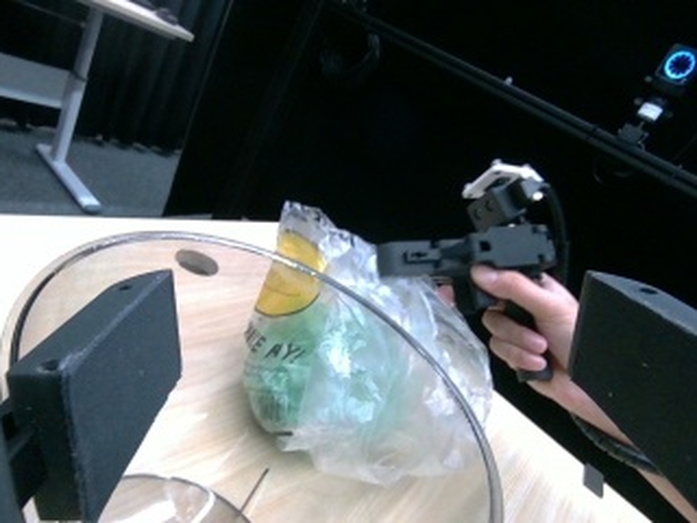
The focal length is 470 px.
Question: whats closer to the camera the surface at x=665, y=369 or the surface at x=565, y=57
Answer: The surface at x=665, y=369.

Question: How much distance separates the camera from the surface at x=432, y=325?
Answer: 328 mm.

Question: Which of the surface at x=94, y=197 and the surface at x=340, y=46 is at the front, depth-wise?
Answer: The surface at x=340, y=46.

Question: How far away from the viewer does the surface at x=626, y=308 sit?
Answer: 88 mm.

